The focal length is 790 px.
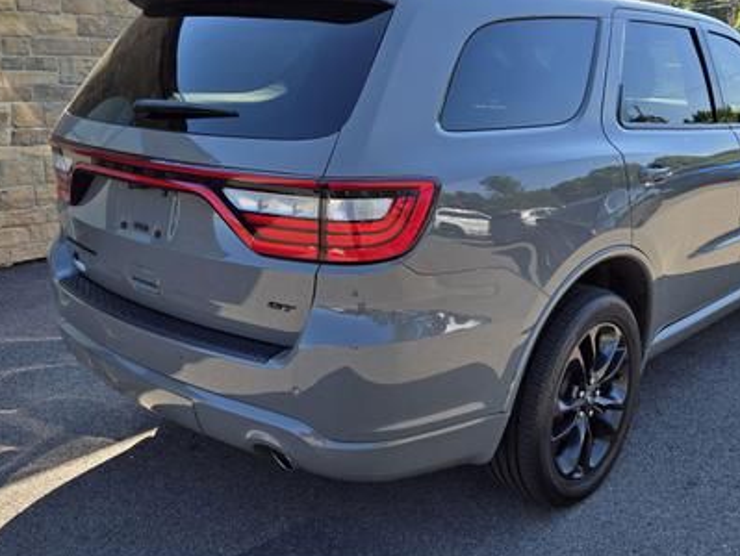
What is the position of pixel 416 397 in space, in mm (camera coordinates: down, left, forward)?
(332, -132, 2242)

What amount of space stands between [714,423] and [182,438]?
94.2 inches

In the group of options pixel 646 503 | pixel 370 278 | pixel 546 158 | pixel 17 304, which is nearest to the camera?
pixel 370 278

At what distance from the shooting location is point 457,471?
3245mm

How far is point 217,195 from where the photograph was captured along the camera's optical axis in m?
2.26

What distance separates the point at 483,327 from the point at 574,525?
3.30 ft

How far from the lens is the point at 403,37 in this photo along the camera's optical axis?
7.36 feet

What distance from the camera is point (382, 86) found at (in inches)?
85.1

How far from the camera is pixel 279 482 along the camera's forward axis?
317 centimetres

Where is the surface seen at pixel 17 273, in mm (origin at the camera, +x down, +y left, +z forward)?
(-48, 2655, 6239)

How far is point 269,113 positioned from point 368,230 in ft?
1.54

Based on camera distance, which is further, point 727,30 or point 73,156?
point 727,30

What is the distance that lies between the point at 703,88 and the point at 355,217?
2417 millimetres

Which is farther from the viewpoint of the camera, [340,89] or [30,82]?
[30,82]

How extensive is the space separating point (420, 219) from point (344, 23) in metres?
0.68

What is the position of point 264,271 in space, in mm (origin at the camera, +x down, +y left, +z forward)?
(-20, 286, 2200)

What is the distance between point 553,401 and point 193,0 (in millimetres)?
1867

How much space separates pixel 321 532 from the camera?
9.40ft

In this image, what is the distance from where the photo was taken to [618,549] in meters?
2.74

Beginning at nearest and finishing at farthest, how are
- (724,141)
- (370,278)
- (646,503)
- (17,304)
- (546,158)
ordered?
(370,278), (546,158), (646,503), (724,141), (17,304)

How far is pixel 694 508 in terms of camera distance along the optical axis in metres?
2.95

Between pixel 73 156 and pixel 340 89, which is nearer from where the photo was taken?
pixel 340 89

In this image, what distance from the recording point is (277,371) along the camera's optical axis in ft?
7.30
